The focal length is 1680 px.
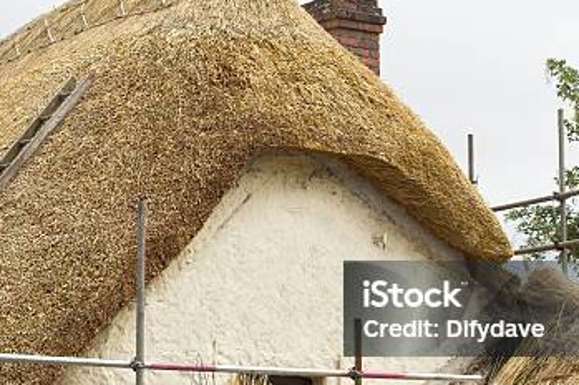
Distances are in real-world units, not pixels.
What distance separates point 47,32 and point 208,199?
396 cm

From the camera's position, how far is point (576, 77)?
58.1ft

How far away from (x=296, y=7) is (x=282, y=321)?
247 centimetres

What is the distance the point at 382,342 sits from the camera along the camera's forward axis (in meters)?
12.8

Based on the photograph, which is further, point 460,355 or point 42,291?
point 460,355

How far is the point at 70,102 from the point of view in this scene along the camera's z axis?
1186 cm

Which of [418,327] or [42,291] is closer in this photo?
[42,291]

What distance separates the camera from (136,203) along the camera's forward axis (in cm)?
1114

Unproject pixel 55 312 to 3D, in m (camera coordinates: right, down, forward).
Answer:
(-1.50, 0.77, 10.68)

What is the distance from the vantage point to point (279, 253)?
12164mm

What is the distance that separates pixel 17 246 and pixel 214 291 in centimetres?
163

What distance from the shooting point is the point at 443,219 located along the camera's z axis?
12.9 metres

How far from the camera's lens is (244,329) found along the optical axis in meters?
11.9

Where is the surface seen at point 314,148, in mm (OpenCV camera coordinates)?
(179, -316, 12047)

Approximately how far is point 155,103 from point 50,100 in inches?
35.6

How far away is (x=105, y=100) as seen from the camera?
1182 centimetres

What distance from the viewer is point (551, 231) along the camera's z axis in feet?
64.2

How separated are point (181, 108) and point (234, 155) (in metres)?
0.49

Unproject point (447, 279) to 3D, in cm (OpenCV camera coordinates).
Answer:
(124, 68, 1318)

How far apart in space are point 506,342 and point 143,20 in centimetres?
382
